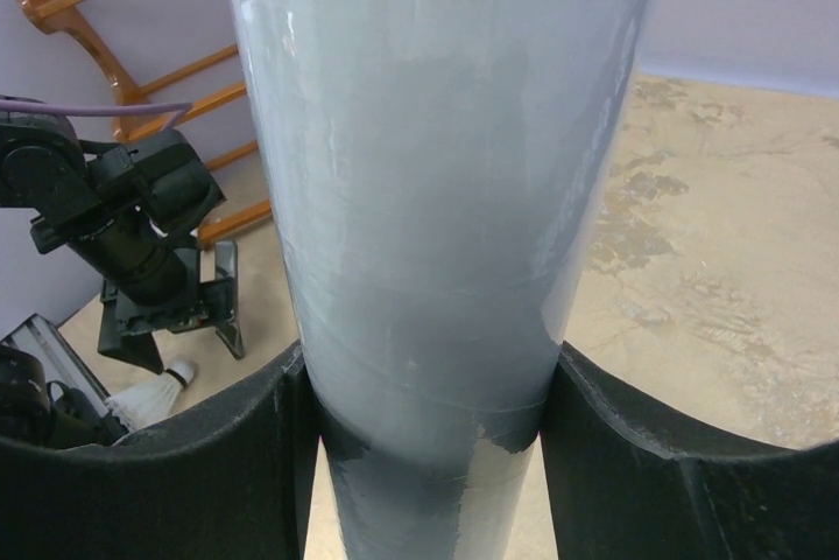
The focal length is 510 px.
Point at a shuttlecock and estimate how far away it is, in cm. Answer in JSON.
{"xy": [141, 405], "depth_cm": 54.0}
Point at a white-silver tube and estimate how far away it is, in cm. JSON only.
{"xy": [439, 104], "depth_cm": 6.2}
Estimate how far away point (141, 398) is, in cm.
54.6
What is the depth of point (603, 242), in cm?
50.3
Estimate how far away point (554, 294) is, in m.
0.09
